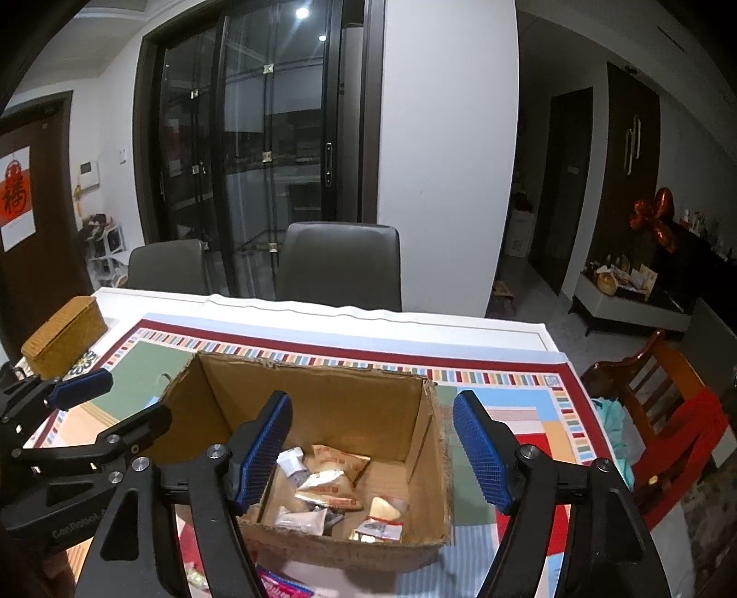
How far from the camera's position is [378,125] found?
1000 millimetres

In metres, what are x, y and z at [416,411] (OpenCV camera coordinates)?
(0.041, 0.089, 0.255)

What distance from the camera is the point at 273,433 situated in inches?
3.68

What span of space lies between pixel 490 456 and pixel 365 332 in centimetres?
46.5

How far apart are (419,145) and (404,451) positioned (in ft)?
3.739

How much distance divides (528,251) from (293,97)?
9.953 feet

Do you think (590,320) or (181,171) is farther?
(590,320)

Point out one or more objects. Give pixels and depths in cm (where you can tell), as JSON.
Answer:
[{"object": "open cardboard box", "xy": [323, 396], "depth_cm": 25.5}, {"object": "pink packet", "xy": [281, 584]}, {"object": "wooden chair", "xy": [668, 391]}]

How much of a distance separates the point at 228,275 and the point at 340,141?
3.392ft

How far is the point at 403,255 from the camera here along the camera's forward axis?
1295mm

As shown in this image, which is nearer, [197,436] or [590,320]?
[197,436]

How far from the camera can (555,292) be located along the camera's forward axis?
2.375 metres

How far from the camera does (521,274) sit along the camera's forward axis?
270.9 centimetres

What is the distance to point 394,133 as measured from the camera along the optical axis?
1003 mm

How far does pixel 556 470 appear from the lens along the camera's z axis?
2.45 inches

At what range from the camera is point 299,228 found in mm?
838

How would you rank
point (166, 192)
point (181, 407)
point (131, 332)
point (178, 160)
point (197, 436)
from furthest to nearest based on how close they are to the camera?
point (166, 192) > point (178, 160) > point (131, 332) > point (197, 436) > point (181, 407)

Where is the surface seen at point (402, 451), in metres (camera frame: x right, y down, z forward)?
(0.033, 0.150, 0.292)
